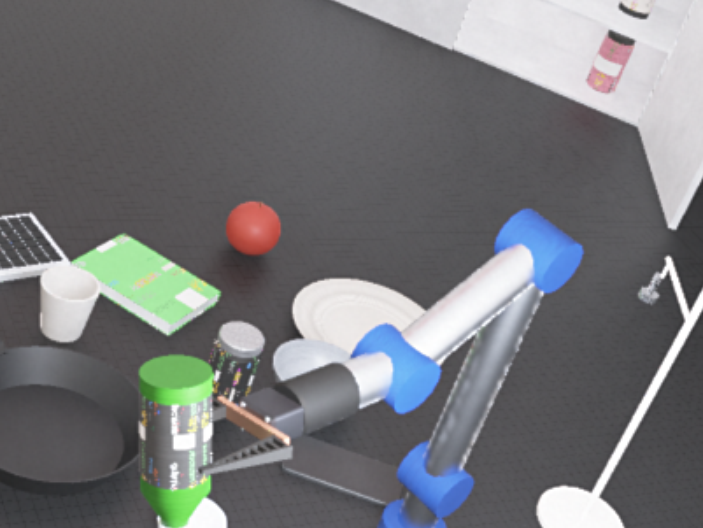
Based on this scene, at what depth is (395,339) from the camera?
127.7 centimetres

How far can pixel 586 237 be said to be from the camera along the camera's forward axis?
2382mm

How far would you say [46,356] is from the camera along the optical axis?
1.622 m

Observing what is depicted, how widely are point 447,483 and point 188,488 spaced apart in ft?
1.564

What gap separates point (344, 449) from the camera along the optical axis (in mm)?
1685

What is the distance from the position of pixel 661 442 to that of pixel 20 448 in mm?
933

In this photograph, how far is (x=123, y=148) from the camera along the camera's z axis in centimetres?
216.5

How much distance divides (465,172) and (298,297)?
2.097 feet

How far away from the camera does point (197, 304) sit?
1.833 meters

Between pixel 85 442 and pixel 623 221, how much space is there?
1271 millimetres

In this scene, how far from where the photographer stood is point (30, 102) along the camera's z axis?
2199 millimetres

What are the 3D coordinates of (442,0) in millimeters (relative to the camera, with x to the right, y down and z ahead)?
(199, -575, 2883)

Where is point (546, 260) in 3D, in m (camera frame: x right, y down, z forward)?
(0.196, -0.003, 1.325)

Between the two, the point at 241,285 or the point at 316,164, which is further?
the point at 316,164

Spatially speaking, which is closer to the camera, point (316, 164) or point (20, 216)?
point (20, 216)

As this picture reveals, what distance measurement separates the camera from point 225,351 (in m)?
1.653
